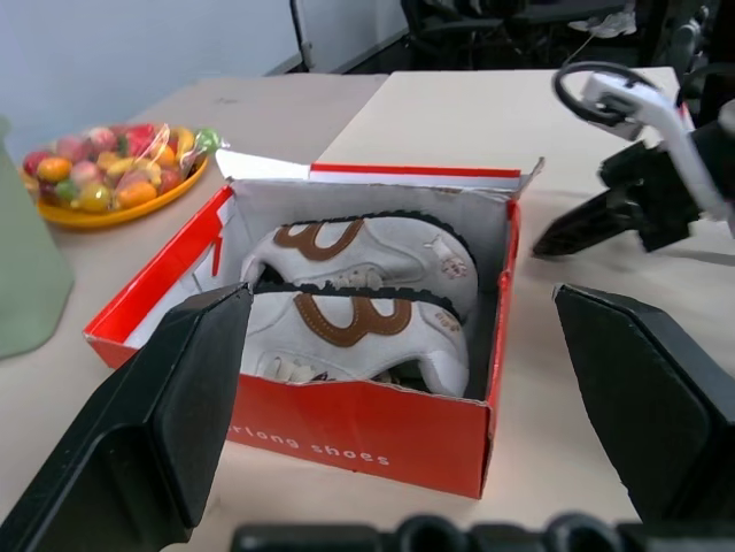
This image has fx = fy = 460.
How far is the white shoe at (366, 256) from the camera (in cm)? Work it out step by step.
Actual size ≈ 13.9 cm
Opposite edges: (262, 240), (477, 274)
Size in pixels = √((477 − 262)² + (274 − 240)²) = 218 px
Distance from the camera = focal length × actual size / size in pixels = 460 × 13.9 / 218 = 29.3 cm
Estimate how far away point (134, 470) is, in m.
0.06
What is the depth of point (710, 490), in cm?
6.2
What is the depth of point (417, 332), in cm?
22.3
